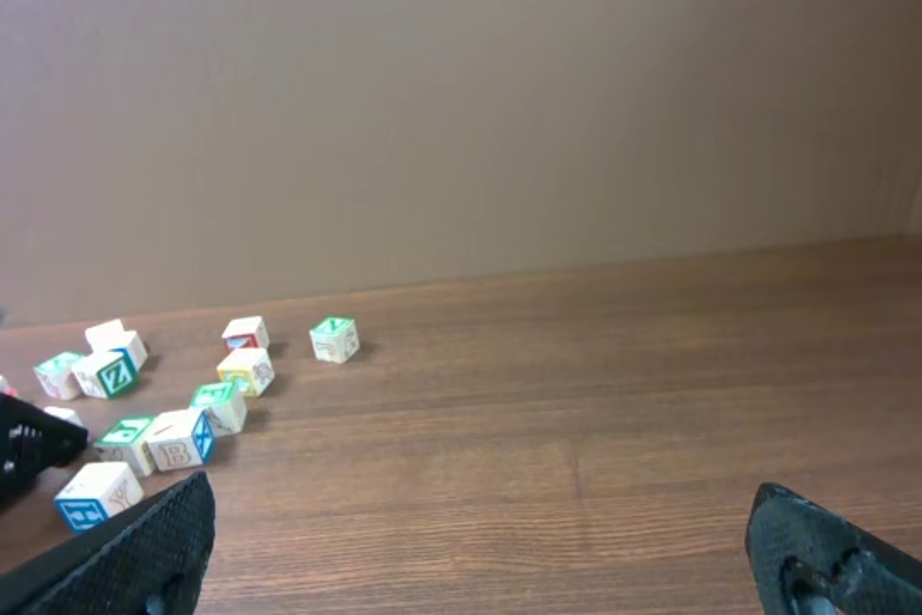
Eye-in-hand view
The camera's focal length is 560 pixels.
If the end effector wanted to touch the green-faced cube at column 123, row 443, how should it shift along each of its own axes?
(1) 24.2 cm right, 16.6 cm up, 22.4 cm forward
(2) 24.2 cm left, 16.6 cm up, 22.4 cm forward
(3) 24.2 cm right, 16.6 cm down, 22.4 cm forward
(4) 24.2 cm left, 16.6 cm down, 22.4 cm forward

4

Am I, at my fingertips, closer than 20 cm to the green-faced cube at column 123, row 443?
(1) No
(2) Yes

1

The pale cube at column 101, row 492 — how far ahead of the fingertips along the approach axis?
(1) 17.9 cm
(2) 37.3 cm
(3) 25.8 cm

1

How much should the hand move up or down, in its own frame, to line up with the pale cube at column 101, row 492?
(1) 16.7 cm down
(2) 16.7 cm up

1

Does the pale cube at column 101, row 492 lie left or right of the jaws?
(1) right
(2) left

2

